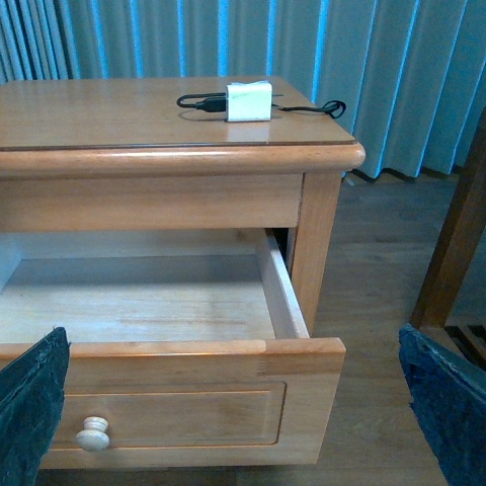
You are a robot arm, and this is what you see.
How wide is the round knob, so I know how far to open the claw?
~21 millimetres.
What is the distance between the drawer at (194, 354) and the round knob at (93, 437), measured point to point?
~100 millimetres.
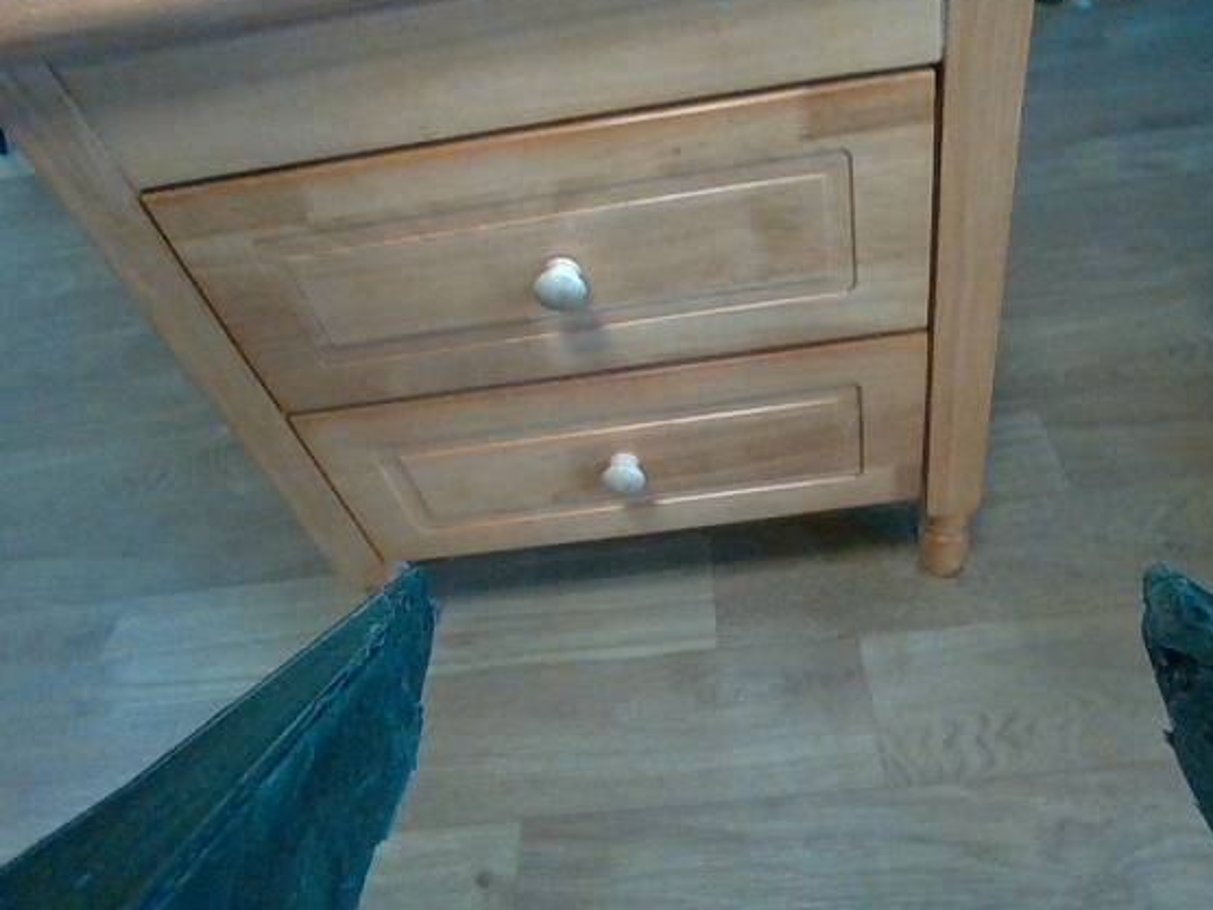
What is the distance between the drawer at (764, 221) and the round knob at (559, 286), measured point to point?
~106 millimetres.
